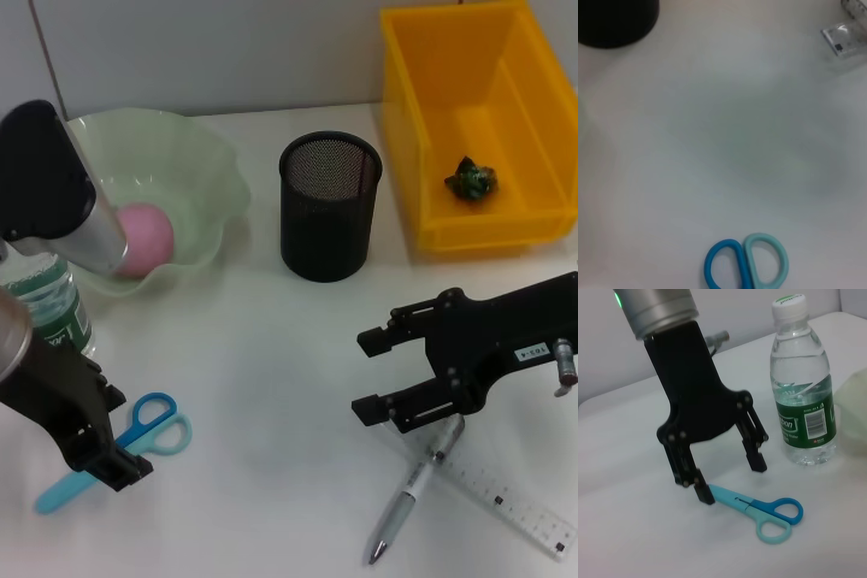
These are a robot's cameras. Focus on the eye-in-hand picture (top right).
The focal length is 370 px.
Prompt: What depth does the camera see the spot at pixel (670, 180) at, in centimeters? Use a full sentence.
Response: Measured from the camera, the spot at pixel (670, 180) is 24.9 cm away.

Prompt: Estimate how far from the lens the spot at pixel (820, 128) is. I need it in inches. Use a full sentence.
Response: The camera is separated from the spot at pixel (820, 128) by 10.7 in.

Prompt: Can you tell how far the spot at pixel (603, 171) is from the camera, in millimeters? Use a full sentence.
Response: From the lens, the spot at pixel (603, 171) is about 248 mm away.

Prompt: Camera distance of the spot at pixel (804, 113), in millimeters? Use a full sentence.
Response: From the lens, the spot at pixel (804, 113) is about 276 mm away.

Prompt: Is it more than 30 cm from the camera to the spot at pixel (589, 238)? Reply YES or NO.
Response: NO

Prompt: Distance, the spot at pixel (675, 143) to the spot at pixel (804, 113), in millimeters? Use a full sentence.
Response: The vector from the spot at pixel (675, 143) to the spot at pixel (804, 113) has a length of 99 mm.

